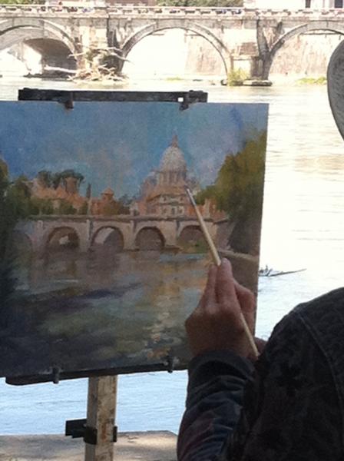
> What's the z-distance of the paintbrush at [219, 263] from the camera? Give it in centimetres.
241.5 centimetres.
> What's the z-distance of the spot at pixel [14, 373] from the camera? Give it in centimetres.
322.0 centimetres.
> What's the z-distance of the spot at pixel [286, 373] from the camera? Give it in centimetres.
199.2 centimetres.
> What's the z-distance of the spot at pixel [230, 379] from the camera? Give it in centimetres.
219.2 centimetres.
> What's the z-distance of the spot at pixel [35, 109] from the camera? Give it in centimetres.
320.0 centimetres.
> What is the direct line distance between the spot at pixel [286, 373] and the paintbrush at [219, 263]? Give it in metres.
0.440 metres.
